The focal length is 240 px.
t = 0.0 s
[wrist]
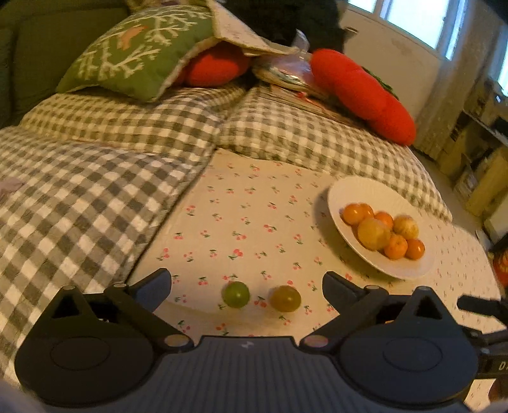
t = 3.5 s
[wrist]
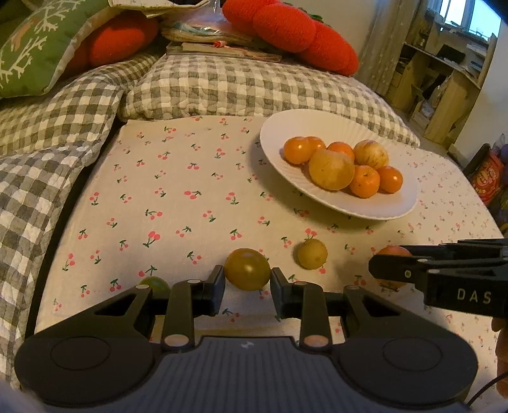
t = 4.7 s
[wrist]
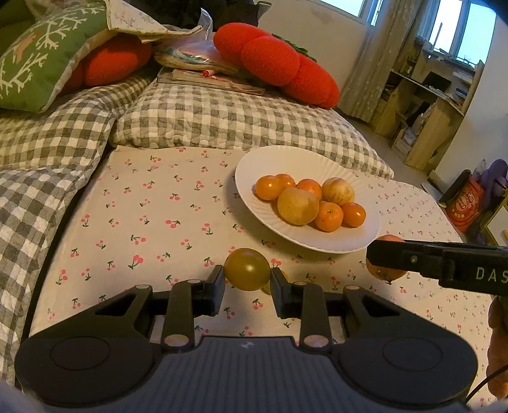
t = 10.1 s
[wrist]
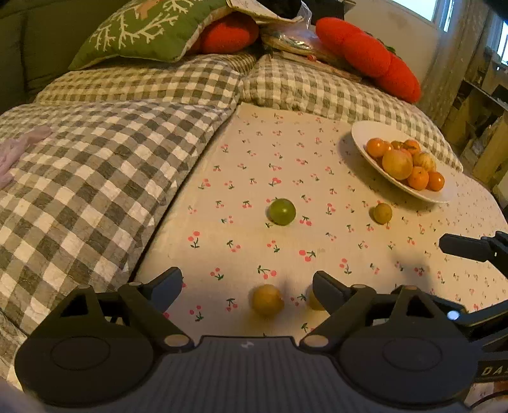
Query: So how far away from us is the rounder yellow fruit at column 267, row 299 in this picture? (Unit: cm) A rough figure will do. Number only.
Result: 17
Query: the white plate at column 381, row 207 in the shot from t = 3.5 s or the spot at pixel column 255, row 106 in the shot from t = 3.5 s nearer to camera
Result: white plate at column 381, row 207 in the shot from t = 3.5 s
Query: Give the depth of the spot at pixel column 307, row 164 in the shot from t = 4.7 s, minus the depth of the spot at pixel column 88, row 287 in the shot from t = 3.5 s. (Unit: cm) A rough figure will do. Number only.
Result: 21
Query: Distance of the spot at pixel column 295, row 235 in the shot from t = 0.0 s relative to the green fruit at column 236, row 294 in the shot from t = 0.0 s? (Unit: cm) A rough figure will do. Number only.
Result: 13
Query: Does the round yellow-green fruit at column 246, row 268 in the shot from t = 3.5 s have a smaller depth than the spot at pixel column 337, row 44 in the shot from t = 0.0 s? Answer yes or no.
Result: yes
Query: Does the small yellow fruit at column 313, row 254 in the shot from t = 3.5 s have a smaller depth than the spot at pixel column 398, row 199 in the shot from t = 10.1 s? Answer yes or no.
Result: yes
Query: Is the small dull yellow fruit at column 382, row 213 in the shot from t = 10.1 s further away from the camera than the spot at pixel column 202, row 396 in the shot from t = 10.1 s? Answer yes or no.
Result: yes
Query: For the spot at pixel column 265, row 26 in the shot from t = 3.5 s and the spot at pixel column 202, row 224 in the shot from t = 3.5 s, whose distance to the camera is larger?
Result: spot at pixel column 265, row 26 in the shot from t = 3.5 s
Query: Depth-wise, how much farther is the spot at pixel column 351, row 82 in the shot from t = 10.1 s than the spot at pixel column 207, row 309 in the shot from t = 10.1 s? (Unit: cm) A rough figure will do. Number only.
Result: 28
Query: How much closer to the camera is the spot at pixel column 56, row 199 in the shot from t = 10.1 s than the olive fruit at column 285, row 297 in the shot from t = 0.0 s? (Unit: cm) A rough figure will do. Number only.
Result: 8
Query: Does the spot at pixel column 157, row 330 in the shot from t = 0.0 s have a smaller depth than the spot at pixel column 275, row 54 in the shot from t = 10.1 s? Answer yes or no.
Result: yes
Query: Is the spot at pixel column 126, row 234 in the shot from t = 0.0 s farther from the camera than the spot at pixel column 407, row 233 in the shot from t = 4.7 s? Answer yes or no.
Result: no
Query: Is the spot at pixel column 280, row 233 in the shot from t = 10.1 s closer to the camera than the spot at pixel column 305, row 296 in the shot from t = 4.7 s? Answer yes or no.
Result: no
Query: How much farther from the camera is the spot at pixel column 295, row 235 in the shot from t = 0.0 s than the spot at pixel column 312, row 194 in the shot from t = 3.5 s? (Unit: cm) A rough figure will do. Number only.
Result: 11
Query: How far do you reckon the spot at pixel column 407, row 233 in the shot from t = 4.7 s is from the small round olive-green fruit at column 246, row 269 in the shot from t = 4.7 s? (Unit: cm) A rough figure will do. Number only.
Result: 38
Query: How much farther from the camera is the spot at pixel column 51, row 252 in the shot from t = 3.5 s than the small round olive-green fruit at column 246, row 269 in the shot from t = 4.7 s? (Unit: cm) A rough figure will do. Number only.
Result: 3
